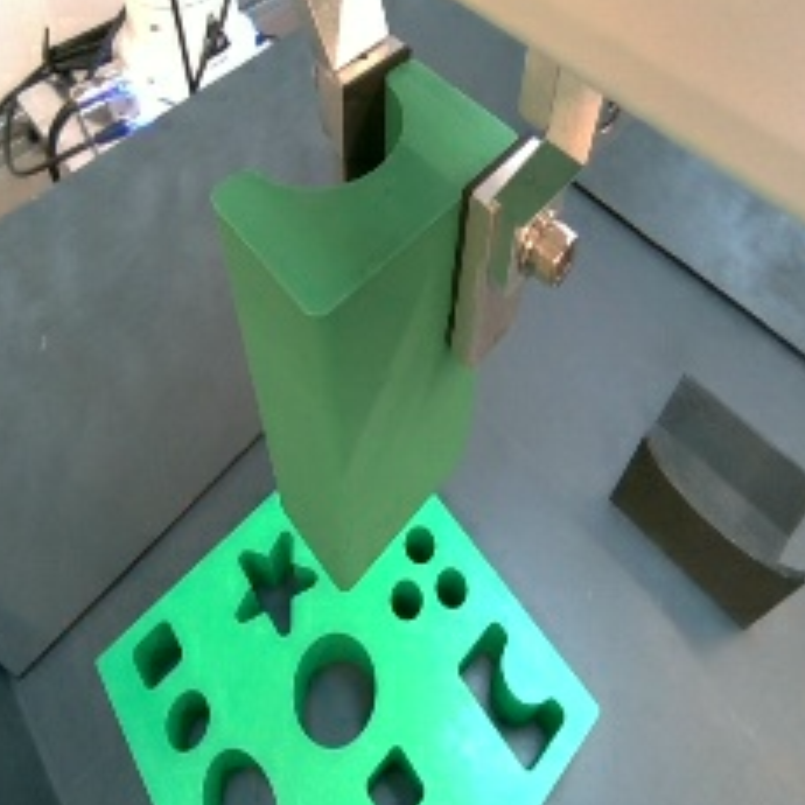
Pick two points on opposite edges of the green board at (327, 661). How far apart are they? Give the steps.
Real span ≈ 29.9 cm
Edges: (99, 661), (565, 661)
Span in pixels = 565 - 99 = 466 px
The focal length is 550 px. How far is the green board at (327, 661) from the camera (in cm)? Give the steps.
Distance from the camera = focal length · real span / span in pixels = 550 · 29.9 / 466 = 35.3 cm
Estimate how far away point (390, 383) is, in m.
0.14
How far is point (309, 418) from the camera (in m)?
0.14
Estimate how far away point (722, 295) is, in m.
0.56
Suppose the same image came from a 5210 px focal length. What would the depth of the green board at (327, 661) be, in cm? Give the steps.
Distance from the camera = focal length · real span / span in pixels = 5210 · 29.9 / 466 = 334.3 cm
